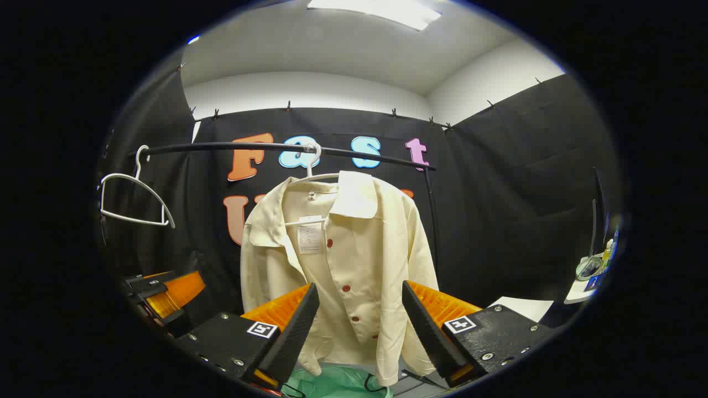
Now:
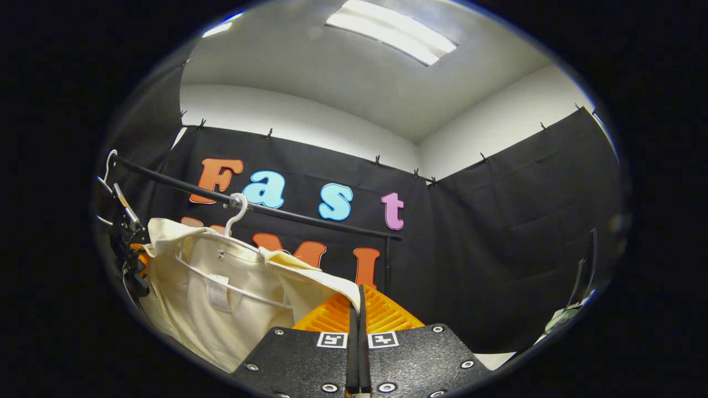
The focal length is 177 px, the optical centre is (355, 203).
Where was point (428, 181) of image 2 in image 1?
[444, 127]
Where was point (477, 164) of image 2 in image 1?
[485, 110]
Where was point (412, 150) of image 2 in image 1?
[423, 101]
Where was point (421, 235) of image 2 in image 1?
[447, 175]
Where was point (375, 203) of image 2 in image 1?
[401, 149]
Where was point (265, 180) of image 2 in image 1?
[298, 144]
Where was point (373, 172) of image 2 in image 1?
[393, 122]
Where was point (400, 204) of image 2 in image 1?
[423, 148]
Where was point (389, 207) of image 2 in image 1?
[414, 151]
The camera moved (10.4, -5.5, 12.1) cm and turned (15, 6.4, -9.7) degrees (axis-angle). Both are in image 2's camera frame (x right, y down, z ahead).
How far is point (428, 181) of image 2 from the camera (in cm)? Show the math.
In image 1: (444, 127)
Lens distortion: too large to triangulate
Estimated depth ≈ 150.6 cm
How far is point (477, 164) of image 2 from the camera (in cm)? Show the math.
In image 1: (485, 110)
Lens distortion: too large to triangulate
Estimated depth ≈ 108.5 cm
